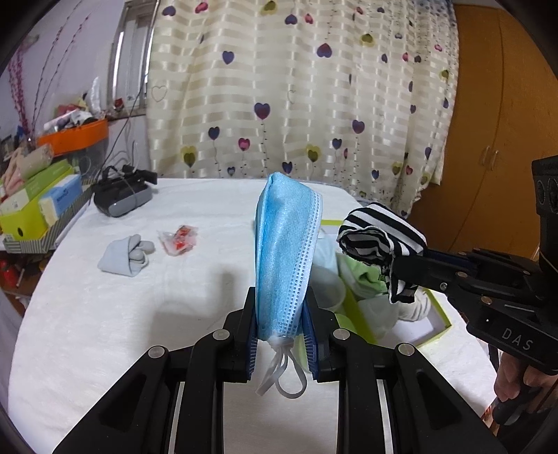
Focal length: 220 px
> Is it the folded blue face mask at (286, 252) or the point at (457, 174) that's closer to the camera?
The folded blue face mask at (286, 252).
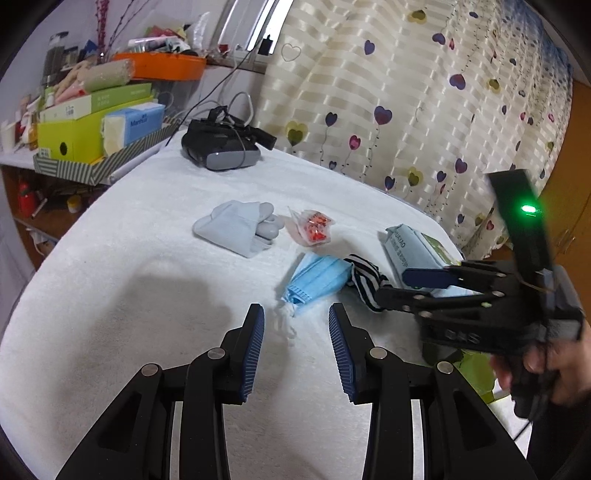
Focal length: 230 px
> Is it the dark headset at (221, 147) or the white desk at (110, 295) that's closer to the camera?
The white desk.
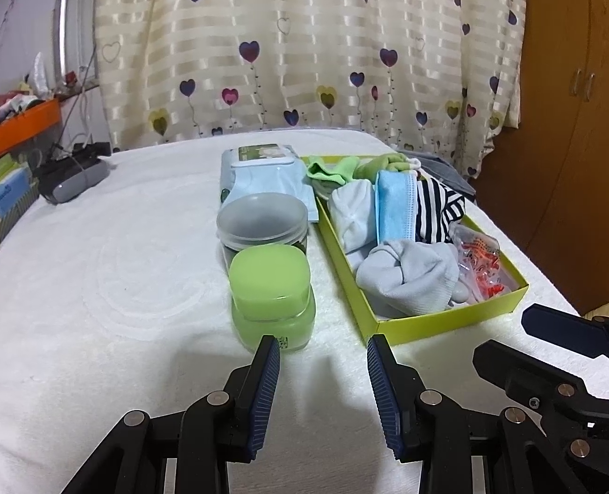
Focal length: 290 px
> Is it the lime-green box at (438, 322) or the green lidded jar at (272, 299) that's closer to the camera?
The green lidded jar.
